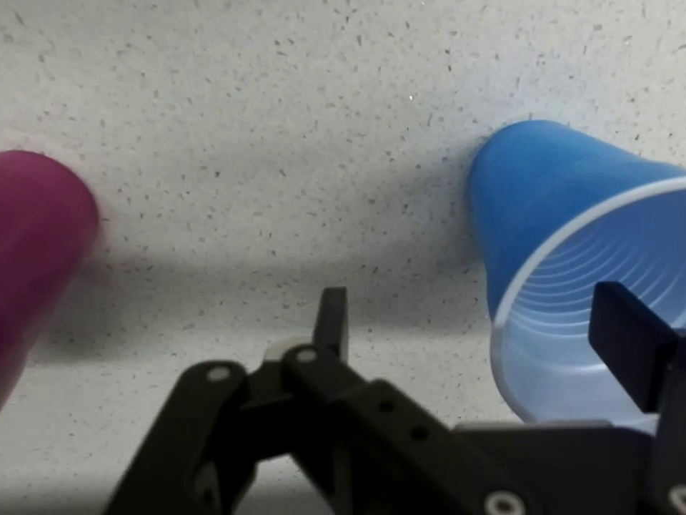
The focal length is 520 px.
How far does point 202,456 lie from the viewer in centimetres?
9.0

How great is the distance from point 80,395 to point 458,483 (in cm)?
30.4

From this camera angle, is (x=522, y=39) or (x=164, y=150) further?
(x=164, y=150)

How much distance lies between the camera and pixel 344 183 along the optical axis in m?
0.247

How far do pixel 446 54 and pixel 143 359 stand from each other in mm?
230

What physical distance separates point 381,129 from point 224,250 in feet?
0.329

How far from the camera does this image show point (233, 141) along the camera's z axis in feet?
0.779

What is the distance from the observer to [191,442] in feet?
0.304

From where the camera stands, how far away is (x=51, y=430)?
0.335 m

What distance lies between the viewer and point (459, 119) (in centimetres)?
23.0

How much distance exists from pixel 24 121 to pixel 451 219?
0.645 feet

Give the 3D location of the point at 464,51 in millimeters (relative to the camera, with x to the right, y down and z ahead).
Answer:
(51, -87, 215)

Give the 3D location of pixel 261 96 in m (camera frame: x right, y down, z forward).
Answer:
(-0.035, -0.069, 0.226)

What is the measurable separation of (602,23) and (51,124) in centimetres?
23.8

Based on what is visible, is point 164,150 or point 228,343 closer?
point 164,150

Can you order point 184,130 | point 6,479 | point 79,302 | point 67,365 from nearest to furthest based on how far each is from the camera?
1. point 184,130
2. point 79,302
3. point 67,365
4. point 6,479

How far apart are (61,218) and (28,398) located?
0.155 meters

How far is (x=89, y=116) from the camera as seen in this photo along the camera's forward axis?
9.16 inches

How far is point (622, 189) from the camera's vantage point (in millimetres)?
125

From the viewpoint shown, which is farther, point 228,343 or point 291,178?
point 228,343

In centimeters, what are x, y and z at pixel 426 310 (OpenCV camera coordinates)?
(4.6, 2.9, 28.5)

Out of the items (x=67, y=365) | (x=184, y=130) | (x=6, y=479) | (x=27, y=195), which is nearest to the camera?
(x=27, y=195)

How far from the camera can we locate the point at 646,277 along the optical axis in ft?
0.625
